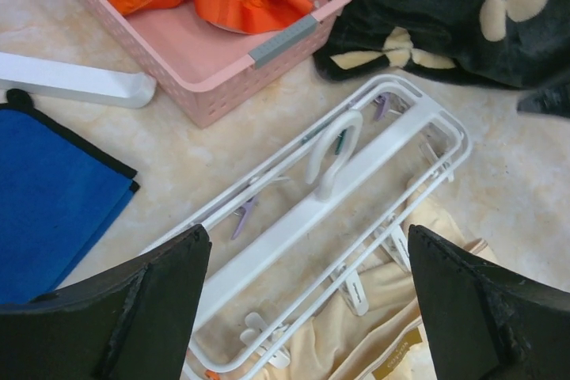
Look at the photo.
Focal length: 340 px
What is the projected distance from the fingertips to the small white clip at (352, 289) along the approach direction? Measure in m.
0.055 meters
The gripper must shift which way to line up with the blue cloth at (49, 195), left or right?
Left
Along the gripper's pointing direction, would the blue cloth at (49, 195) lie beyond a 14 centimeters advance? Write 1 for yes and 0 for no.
0
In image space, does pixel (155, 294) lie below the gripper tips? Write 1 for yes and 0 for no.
1
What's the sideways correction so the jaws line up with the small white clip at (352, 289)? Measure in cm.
4.2 centimeters to the right
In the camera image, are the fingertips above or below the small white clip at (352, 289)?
Above
